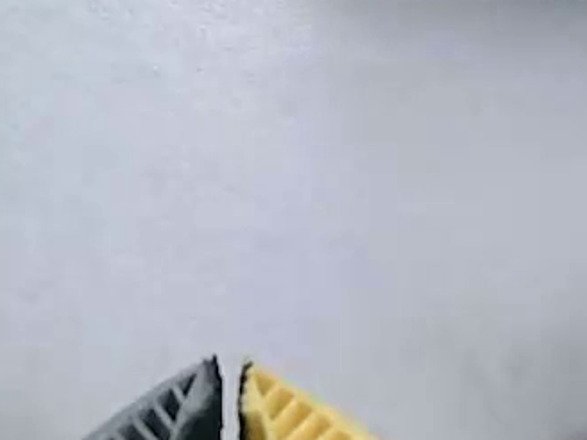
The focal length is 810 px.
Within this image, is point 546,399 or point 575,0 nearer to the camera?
point 546,399

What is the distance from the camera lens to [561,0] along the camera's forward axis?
0.418 meters

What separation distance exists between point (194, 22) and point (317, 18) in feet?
0.197

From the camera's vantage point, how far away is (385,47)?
1.264ft

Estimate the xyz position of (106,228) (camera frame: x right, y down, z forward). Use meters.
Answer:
(-0.069, 0.003, 0.297)

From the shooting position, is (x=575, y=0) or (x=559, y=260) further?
(x=575, y=0)

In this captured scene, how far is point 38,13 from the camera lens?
39.7 cm

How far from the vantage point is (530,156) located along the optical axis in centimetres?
33.3

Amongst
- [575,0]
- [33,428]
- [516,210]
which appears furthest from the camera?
[575,0]

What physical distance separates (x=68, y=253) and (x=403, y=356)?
12.4 centimetres

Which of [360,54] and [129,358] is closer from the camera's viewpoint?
[129,358]

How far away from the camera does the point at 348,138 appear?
33.7 centimetres

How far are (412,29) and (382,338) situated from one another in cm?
18.8

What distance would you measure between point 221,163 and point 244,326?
0.083 m

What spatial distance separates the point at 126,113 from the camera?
34.5cm

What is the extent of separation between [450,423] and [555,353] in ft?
0.153

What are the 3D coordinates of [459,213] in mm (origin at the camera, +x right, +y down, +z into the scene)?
(63, -2, 308)

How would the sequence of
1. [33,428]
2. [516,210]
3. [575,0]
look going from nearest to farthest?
[33,428] → [516,210] → [575,0]

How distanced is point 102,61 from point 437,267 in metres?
0.183

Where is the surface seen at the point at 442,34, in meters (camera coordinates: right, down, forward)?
(0.072, -0.089, 0.394)

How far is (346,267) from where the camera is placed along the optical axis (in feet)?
0.941

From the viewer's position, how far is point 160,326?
265 millimetres

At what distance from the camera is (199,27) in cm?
39.2
